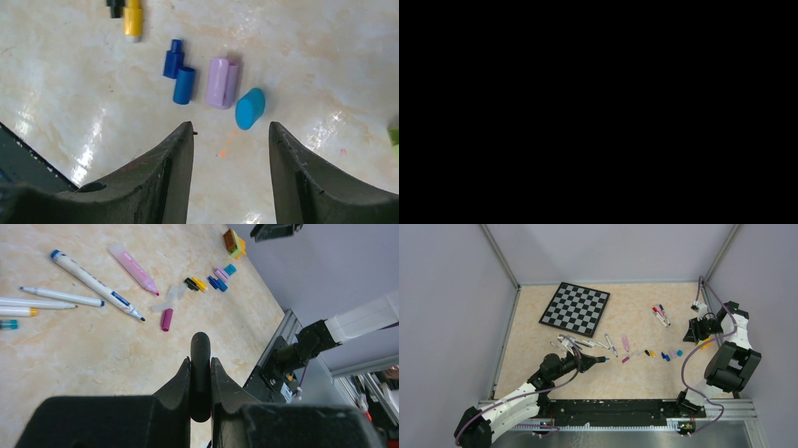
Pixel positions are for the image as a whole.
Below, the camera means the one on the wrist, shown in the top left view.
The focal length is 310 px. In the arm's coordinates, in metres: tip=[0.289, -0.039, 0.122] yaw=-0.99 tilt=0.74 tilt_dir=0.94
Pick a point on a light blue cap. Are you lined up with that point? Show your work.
Light blue cap: at (250, 108)
Where the gripper would land if it went straight down: (274, 88)
Error right in the image ≈ -0.012 m
Error up in the image ≈ -0.010 m
Image right, in the arm's axes = (cos(yaw), sin(yaw)) = (cos(-0.99), sin(-0.99)) = (0.549, -0.836)
Image up, in the arm's axes = (-sin(yaw), cos(yaw)) = (0.836, 0.549)
Move = error right * image right + error up * image up = -0.012 * (0.549, -0.836) + (-0.010) * (0.836, 0.549) = (-0.015, 0.005) m
Target = tip + move = (0.289, -0.039) + (-0.015, 0.005) = (0.274, -0.034) m
Length of the move = sqrt((-0.015)^2 + 0.005^2) = 0.016 m
Lined up (within 0.02 m)? 0.016 < 0.02, so yes
